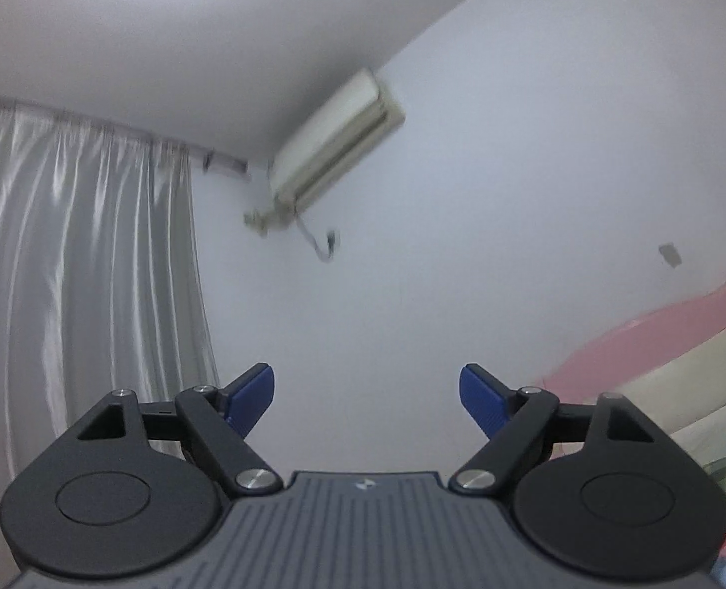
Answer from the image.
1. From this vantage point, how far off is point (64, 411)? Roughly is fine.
About 79 cm.
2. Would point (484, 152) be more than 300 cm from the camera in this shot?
Nope.
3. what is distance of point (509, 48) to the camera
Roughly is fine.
About 112 cm.
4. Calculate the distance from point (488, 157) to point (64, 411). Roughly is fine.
About 159 cm.
